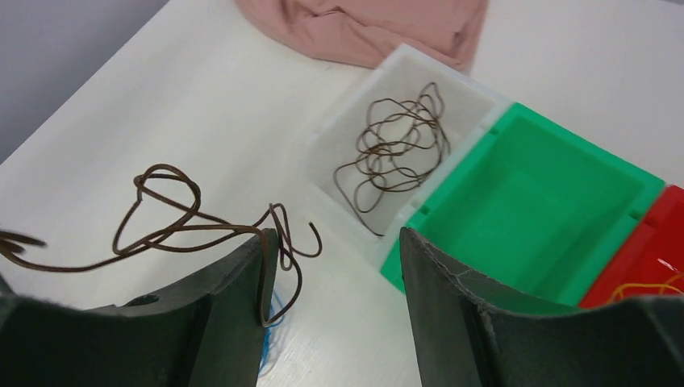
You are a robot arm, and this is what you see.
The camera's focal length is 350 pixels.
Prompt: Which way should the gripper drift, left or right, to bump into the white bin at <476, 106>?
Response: right

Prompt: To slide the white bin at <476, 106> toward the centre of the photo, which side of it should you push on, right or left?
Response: right

